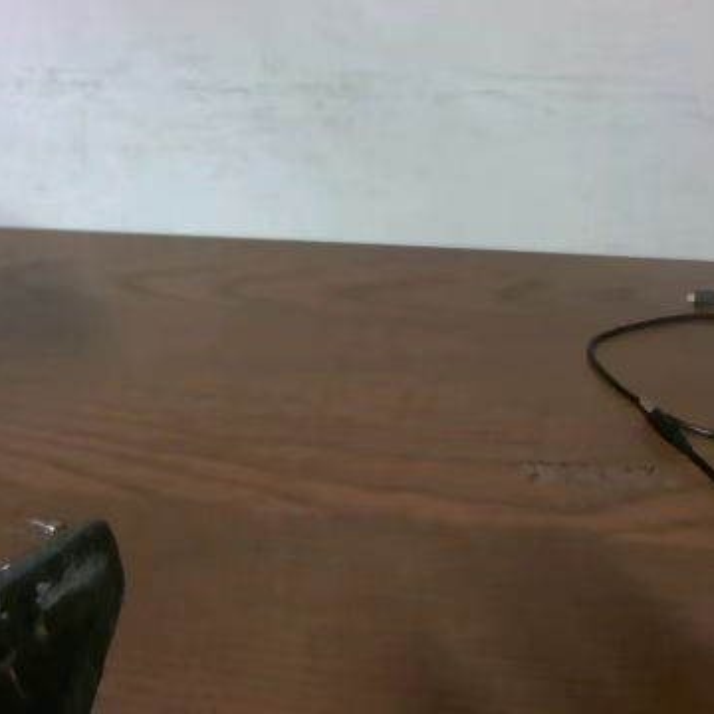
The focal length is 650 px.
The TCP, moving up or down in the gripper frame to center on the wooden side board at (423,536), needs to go 14.3 centimeters down.
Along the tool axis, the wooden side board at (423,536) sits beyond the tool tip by 18.0 centimeters.
